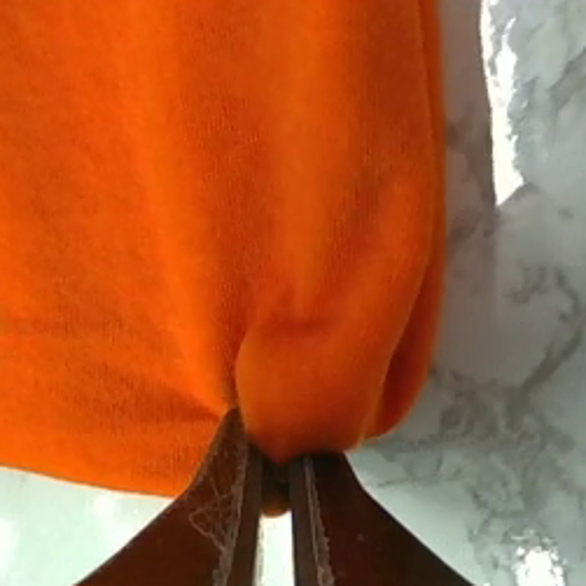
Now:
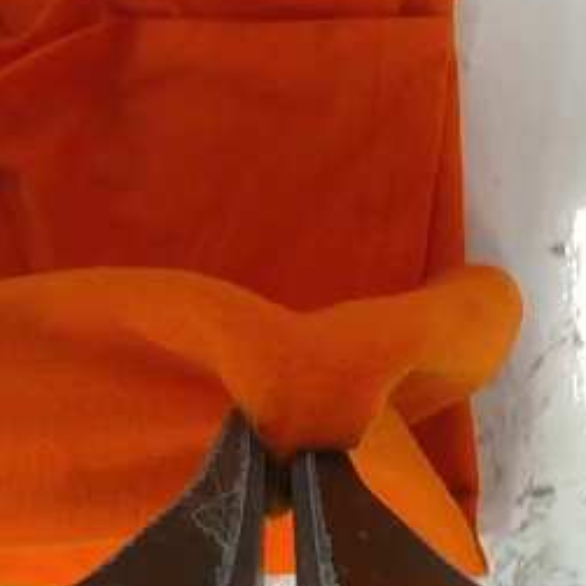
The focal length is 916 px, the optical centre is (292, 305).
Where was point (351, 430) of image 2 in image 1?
moved
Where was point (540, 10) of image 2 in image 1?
out of view
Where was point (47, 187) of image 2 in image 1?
out of view
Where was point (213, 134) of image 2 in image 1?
out of view
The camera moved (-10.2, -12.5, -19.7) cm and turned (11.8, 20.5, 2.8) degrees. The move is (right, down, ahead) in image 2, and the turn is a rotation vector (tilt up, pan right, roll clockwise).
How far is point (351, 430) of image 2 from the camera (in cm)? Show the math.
In image 1: it moved, so can't triangulate
Estimated depth ≈ 13.2 cm
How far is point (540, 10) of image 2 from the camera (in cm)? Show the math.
In image 1: out of view, so can't triangulate
Estimated depth ≈ 26.7 cm
